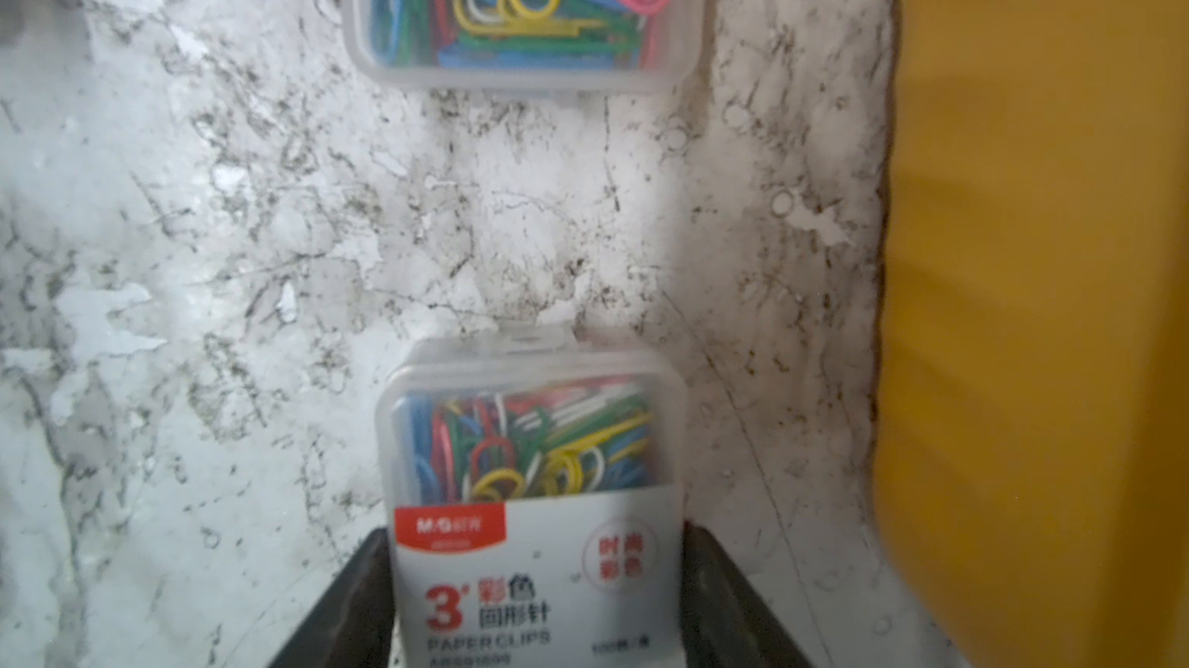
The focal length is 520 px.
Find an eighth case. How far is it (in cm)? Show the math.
Location: (537, 523)
Endpoints: (388, 535), (681, 535)
Apparent span = 681 - 388 = 293 px
Real span ≈ 4.9 cm
Depth = focal length * real span / apparent span = 520 * 4.9 / 293 = 8.7 cm
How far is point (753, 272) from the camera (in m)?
0.113
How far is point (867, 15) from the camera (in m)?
0.104
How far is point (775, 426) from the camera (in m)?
0.122
